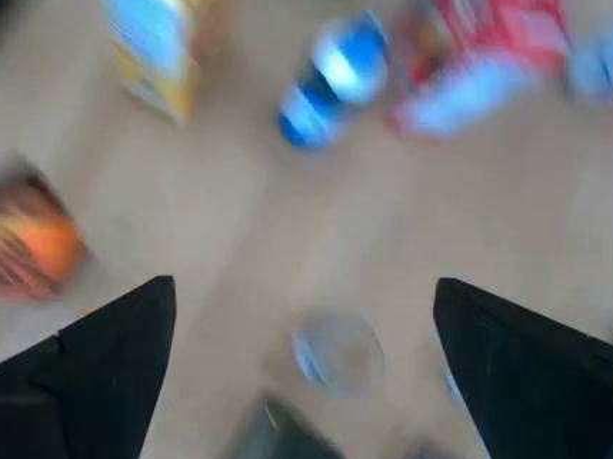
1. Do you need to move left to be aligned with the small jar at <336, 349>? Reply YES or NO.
NO.
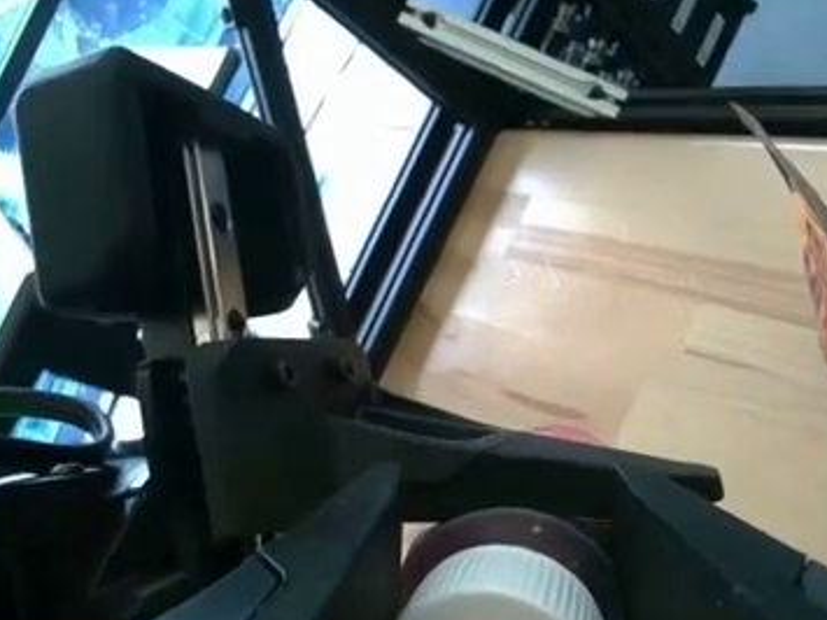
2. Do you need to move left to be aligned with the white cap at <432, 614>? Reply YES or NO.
YES.
